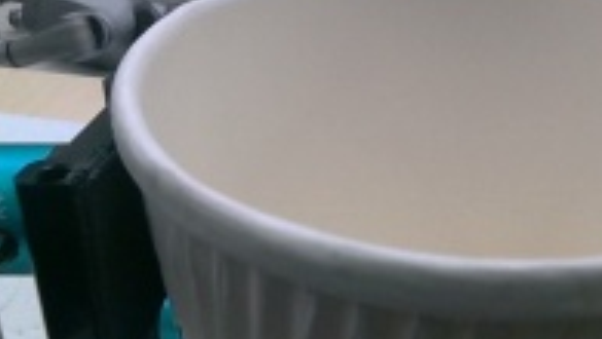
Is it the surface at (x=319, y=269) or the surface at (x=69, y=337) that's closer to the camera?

the surface at (x=319, y=269)

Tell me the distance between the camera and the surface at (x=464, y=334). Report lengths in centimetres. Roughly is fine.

around 5 centimetres

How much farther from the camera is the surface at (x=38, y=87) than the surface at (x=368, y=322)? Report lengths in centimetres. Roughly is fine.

around 52 centimetres

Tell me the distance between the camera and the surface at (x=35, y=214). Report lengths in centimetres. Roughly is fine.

around 7 centimetres

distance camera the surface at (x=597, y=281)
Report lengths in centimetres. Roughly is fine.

around 5 centimetres

